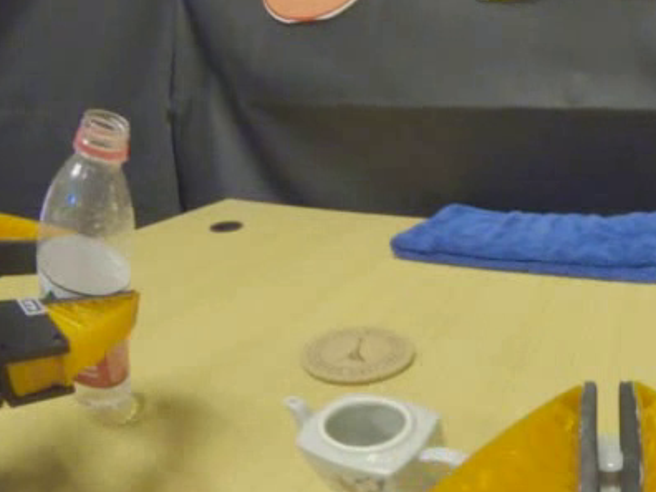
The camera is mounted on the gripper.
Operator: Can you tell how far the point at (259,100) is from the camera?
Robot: 96.3 cm
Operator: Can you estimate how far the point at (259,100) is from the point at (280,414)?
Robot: 72.7 cm
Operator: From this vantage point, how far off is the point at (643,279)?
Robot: 48.1 cm
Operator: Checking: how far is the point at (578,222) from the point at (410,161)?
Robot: 29.1 cm
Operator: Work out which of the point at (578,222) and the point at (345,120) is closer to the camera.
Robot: the point at (578,222)
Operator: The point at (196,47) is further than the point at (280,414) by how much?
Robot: 65.2 cm
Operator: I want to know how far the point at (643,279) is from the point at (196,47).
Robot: 96.4 cm
